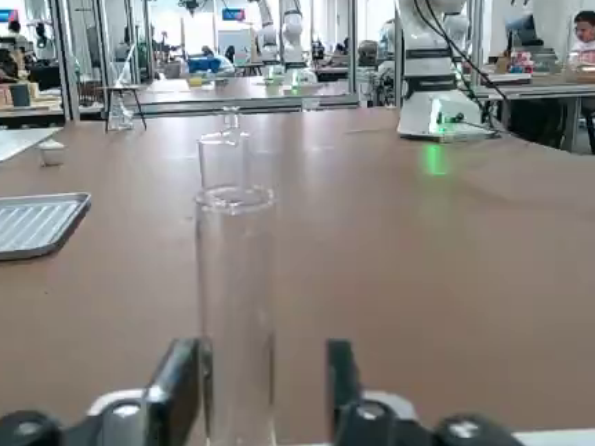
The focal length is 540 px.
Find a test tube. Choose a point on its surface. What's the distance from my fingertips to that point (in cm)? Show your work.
Where the fingertips would meet: pixel (264, 365), depth ≈ 15.6 cm
Test tube: pixel (236, 214), depth ≈ 12.8 cm
Ahead = object depth - fingertip depth = 12.8 - 15.6 = -2.8 cm
Right of the fingertips ≈ -0.5 cm
Down from the fingertips ≈ -4.5 cm
Total distance = sqrt(ahead^2 + right^2 + down^2) = sqrt((-2.8)^2 + (-0.5)^2 + (-4.5)^2) = 5.3 cm
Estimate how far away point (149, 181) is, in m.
0.941
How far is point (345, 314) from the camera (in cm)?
44.4
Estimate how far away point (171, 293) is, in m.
0.494
